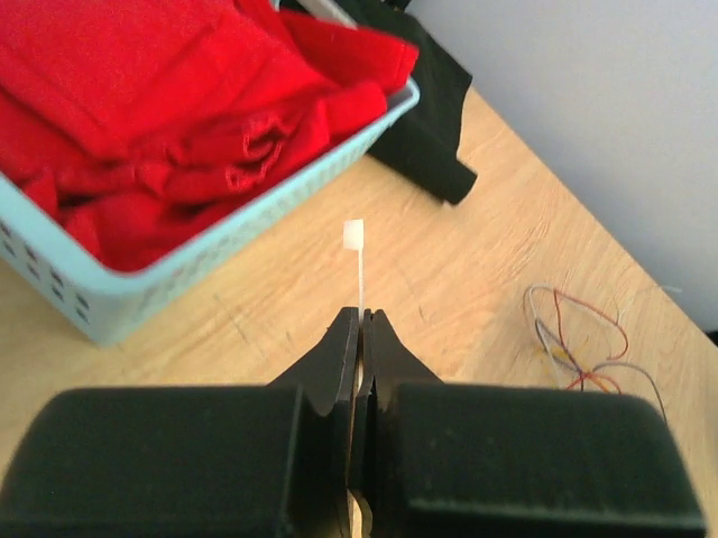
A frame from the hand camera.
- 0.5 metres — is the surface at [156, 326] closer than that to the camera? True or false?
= true
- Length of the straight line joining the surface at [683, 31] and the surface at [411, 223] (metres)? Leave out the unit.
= 0.460
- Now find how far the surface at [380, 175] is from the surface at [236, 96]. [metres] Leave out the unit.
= 0.164
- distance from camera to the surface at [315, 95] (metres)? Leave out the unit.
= 0.301
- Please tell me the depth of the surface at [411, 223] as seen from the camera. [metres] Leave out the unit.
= 0.399
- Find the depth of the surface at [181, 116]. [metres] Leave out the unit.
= 0.264
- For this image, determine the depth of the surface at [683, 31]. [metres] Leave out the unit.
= 0.541
